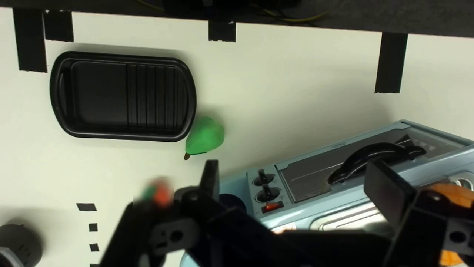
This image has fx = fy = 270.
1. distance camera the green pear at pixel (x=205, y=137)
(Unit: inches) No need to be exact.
It's about 19 in away.
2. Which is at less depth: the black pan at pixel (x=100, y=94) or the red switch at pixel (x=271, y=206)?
The red switch is closer.
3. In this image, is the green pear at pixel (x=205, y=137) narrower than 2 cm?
Nope.
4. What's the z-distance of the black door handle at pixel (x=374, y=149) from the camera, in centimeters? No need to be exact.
It's roughly 37 cm from the lens.
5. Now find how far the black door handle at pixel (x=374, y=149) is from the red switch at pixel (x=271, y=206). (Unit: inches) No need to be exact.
I get 6 in.
